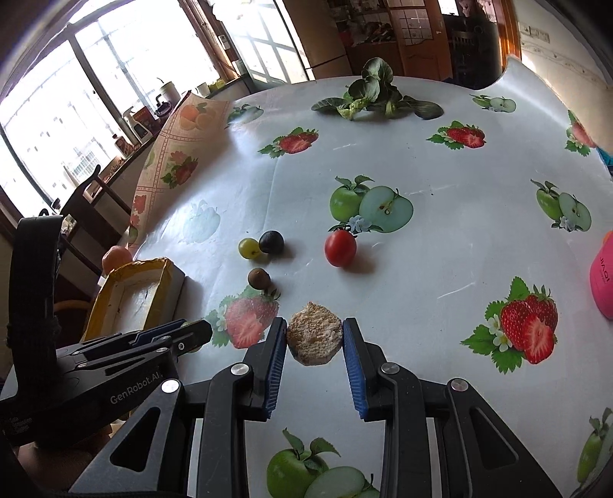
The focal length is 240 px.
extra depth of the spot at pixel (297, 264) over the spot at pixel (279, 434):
4 inches
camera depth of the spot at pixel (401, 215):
9 inches
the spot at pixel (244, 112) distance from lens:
17 inches
